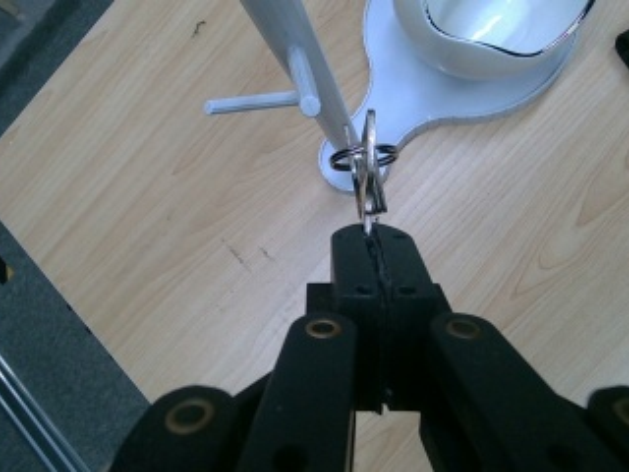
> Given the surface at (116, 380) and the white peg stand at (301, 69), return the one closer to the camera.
the white peg stand at (301, 69)
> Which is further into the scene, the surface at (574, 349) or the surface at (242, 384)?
the surface at (242, 384)
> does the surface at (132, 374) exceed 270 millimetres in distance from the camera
yep
